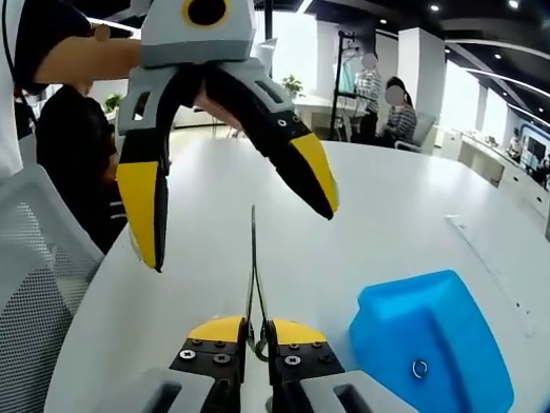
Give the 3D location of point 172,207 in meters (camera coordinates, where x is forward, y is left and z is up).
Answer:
(0.327, 0.162, 0.001)

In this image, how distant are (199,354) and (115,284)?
194mm

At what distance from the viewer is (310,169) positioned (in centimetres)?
11.7

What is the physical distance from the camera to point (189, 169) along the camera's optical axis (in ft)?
1.510

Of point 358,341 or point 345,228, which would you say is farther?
point 345,228

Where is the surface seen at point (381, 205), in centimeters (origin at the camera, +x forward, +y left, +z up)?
(36.3, -19.0, 0.3)

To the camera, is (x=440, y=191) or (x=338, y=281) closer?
(x=338, y=281)

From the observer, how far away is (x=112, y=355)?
12.0 centimetres

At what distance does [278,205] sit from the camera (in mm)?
342

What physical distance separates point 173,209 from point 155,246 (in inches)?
10.26

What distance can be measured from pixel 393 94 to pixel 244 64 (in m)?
2.065

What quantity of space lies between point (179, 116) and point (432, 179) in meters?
4.566

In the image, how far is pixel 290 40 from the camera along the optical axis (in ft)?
10.633

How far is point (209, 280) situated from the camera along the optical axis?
0.693 ft

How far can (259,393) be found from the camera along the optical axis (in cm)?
12.0

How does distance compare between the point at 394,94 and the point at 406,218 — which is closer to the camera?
the point at 406,218

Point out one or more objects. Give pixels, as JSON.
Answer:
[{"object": "tweezers", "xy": [254, 277]}]

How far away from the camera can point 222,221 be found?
0.300 meters
